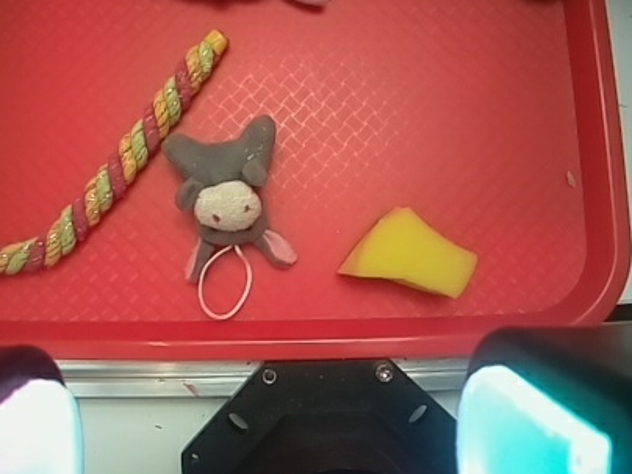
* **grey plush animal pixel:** (229,193)
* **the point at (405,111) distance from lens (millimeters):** 309
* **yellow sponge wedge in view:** yep
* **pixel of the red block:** no red block in view
